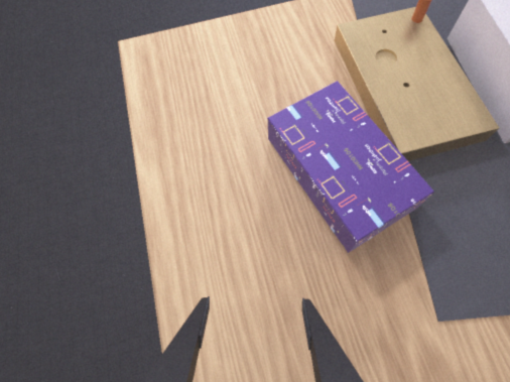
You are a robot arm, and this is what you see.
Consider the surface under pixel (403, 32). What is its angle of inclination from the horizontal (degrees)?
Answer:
0°.
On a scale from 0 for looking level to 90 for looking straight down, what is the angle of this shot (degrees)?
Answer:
69°.
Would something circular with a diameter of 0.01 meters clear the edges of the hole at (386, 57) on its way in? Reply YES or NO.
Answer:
YES.
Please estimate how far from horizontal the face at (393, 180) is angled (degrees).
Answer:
0°.
